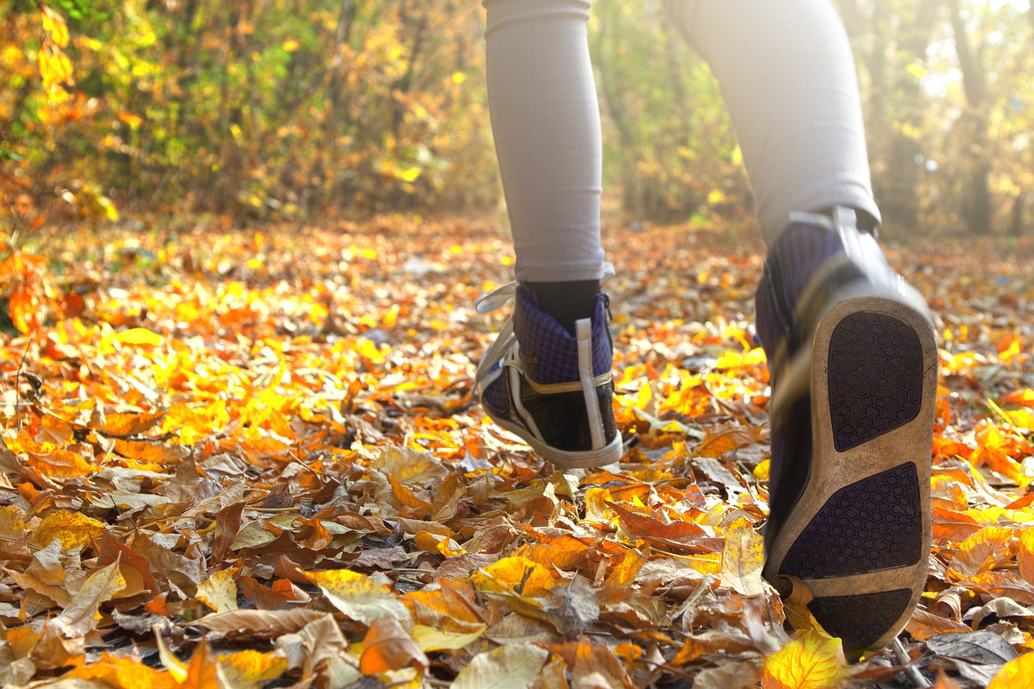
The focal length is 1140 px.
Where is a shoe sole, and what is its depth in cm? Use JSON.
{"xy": [865, 472], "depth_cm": 78.7}
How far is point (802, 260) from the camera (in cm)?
82.2
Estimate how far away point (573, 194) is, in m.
1.103
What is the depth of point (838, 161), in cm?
86.4
